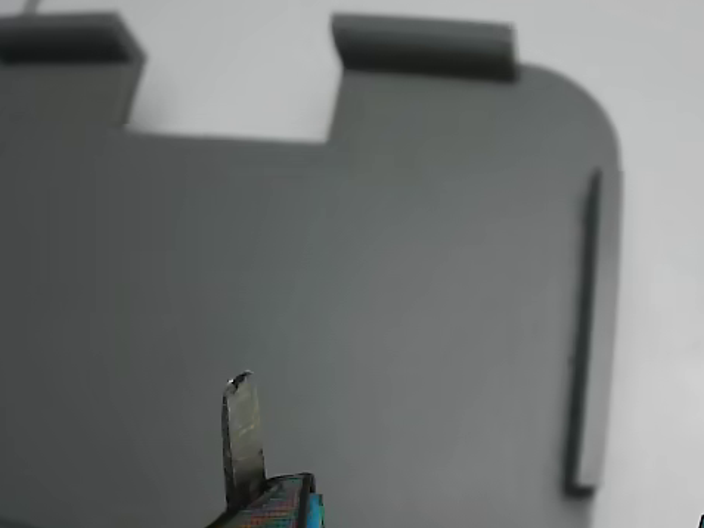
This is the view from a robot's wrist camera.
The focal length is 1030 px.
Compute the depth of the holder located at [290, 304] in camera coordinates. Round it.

0.28 meters.

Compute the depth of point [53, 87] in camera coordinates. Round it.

0.32 meters.

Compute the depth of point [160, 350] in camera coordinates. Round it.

0.28 meters.

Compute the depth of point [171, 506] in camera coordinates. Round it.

0.27 meters.

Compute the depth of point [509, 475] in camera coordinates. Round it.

0.25 meters.

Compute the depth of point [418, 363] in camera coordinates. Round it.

0.27 meters.

